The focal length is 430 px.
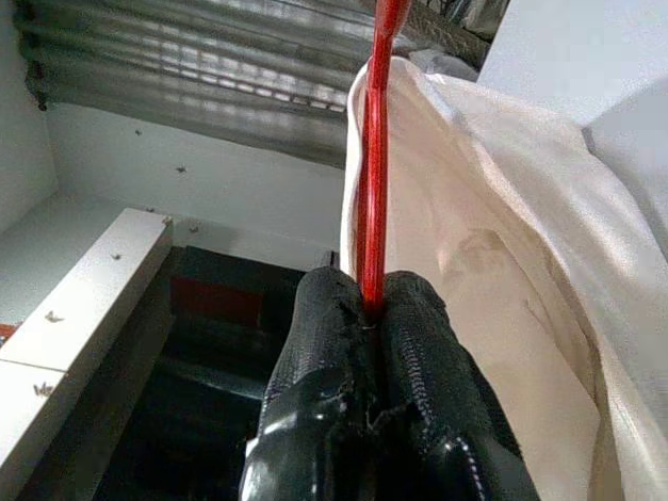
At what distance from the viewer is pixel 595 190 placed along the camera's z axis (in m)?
0.24

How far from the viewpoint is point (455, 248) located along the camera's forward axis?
0.21m

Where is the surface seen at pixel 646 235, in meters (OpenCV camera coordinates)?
(0.155, -0.008, 0.215)

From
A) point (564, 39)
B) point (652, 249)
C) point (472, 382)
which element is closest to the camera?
point (472, 382)

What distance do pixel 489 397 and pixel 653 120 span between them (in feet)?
0.81

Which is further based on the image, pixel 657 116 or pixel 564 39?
pixel 564 39

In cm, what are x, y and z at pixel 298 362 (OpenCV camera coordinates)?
(-0.5, 1.7, 6.4)

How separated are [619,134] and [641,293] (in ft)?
0.37

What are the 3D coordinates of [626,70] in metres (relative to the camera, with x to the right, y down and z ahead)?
(0.180, -0.110, 0.265)

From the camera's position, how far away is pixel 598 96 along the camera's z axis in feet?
0.95

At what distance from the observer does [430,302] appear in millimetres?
81

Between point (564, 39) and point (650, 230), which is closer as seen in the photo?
point (650, 230)

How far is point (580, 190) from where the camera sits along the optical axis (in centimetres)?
24.5

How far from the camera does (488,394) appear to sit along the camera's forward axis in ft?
0.21

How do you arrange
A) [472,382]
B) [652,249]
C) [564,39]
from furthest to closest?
[564,39]
[652,249]
[472,382]

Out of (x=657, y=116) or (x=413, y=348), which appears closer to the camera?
(x=413, y=348)

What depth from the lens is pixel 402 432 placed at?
0.06 m

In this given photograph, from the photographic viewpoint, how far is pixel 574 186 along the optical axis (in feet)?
0.81

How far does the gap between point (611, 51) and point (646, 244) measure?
0.15 m

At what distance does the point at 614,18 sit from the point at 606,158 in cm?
10.4

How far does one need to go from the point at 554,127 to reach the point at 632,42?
63 mm

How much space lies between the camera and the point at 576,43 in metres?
0.33

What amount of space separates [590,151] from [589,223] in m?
0.08
